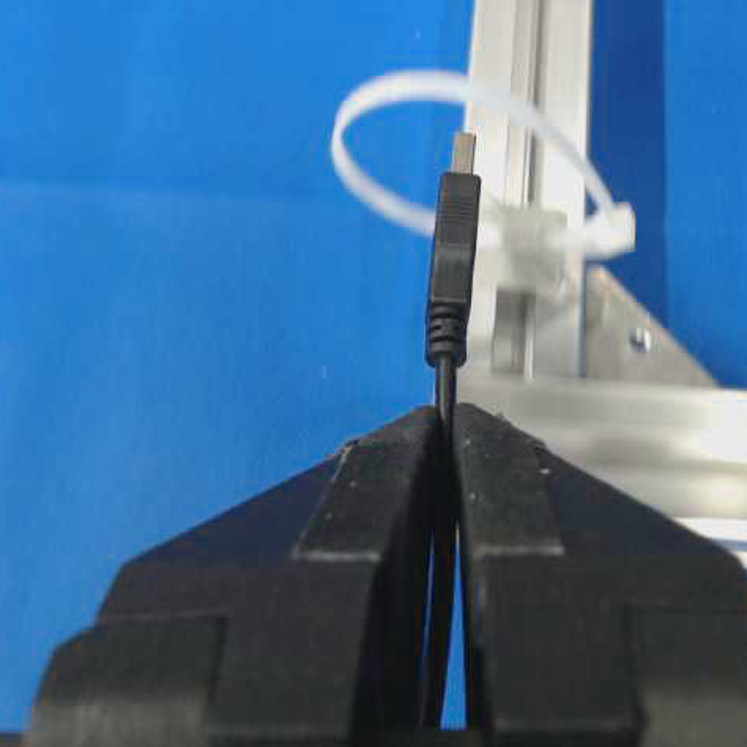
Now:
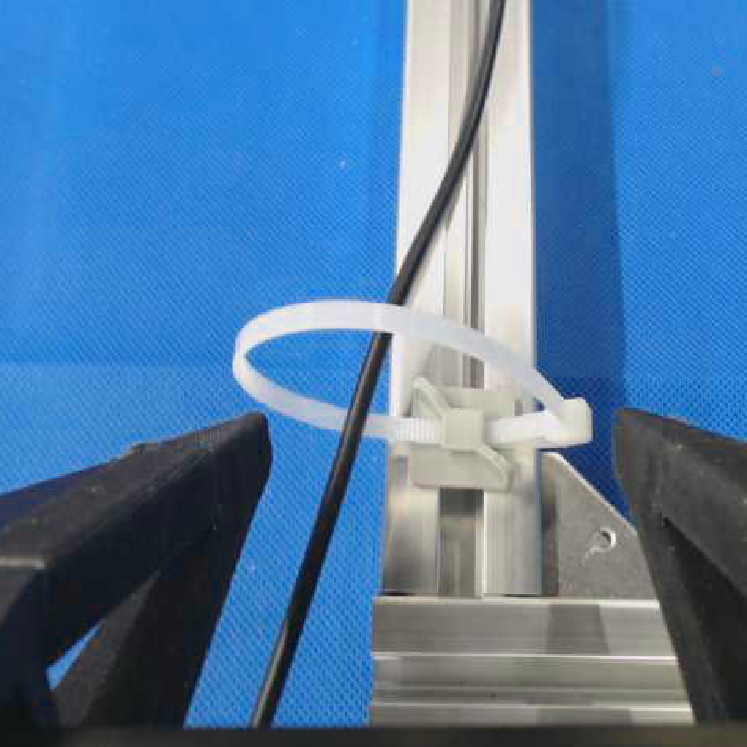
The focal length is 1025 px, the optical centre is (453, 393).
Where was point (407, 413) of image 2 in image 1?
hidden
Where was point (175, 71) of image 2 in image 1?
out of view
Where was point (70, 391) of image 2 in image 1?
[157, 214]
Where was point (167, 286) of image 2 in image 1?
[249, 129]
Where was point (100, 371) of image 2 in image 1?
[185, 198]
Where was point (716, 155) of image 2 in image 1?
out of view
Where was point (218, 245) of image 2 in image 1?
[296, 96]
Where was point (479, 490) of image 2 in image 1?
[531, 294]
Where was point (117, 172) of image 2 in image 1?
[206, 29]
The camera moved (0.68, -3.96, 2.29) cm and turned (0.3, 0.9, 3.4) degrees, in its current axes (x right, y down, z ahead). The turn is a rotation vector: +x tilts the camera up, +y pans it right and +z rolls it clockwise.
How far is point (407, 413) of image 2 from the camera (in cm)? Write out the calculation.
Match in image 1: hidden, so can't triangulate
Depth by eye ≈ 20.2 cm
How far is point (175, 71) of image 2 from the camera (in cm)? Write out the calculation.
Match in image 1: out of view, so can't triangulate
Depth by eye ≈ 28.0 cm
